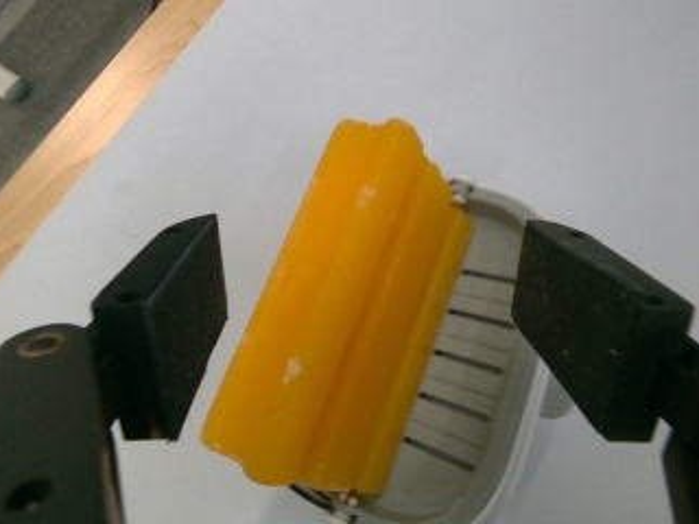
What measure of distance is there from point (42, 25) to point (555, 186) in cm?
148.9

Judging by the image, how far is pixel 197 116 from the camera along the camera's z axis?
270 millimetres

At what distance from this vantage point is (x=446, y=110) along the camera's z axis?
0.248m

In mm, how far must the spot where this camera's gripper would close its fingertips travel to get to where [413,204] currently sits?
63

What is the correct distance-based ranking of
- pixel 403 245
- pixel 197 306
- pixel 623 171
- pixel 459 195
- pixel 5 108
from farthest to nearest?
pixel 5 108
pixel 623 171
pixel 459 195
pixel 403 245
pixel 197 306

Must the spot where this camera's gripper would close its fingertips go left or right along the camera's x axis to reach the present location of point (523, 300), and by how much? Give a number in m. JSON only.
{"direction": "right", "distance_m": 0.040}

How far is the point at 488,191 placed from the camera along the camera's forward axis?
186 millimetres

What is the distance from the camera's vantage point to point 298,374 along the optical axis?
0.442 ft

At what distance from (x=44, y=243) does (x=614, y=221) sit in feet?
0.956

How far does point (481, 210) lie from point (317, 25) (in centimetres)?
16.8

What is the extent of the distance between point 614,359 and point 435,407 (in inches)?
3.85

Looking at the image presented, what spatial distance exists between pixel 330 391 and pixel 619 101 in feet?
0.674

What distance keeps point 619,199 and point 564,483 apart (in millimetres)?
128

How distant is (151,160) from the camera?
264 mm

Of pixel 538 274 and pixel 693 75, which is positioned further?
pixel 693 75

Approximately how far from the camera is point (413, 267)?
167mm

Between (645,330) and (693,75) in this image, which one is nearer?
(645,330)

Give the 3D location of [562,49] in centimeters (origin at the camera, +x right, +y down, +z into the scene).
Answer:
(11.2, -11.2, 25.0)

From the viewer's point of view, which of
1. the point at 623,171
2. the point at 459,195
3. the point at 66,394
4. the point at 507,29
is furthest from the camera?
the point at 507,29

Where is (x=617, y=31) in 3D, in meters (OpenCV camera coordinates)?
(0.140, -0.121, 0.250)

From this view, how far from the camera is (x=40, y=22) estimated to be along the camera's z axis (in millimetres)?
1241

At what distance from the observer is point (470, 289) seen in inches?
7.22

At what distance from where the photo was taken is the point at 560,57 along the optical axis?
0.249 metres

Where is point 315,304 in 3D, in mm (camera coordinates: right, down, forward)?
(-10, 13, 140)

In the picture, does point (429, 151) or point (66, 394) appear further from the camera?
point (429, 151)

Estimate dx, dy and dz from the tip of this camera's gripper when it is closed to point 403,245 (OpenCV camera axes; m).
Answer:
(0.016, -0.001, 0.054)

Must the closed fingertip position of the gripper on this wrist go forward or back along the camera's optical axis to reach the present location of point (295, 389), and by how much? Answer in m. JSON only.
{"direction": "forward", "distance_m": 0.026}
